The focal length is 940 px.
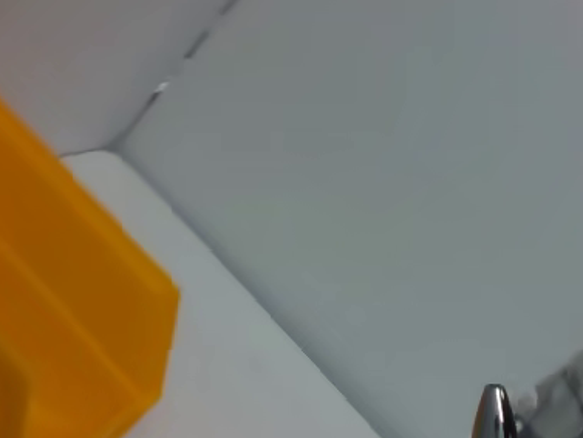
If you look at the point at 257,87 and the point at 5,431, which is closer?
the point at 5,431

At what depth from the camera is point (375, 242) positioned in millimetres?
803

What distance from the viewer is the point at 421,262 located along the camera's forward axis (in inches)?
31.25

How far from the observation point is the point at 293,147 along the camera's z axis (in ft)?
2.660

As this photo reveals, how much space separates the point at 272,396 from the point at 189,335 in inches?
3.33

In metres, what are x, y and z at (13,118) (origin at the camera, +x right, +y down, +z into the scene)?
(-0.157, -0.057, 0.528)

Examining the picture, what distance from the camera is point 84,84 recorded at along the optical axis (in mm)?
703

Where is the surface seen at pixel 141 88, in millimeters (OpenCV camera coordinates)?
(-129, -112, 806)

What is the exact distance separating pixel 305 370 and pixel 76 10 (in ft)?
1.208

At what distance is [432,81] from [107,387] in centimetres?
37.8

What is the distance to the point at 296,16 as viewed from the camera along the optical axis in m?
0.785

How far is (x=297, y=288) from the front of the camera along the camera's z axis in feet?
2.743

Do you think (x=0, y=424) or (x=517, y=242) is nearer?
(x=0, y=424)

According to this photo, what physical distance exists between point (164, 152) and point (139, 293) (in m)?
0.354

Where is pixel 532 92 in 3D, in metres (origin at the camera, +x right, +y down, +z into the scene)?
(0.185, -0.098, 0.735)

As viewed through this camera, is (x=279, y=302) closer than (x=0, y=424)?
No

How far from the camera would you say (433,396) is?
81.5 centimetres

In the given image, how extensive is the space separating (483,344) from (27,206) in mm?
421

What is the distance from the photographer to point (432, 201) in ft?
2.559

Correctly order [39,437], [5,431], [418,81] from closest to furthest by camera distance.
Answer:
[5,431] < [39,437] < [418,81]

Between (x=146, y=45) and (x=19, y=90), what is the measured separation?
13.8 cm

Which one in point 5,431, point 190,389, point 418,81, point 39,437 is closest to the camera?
point 5,431

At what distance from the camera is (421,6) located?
2.458 feet
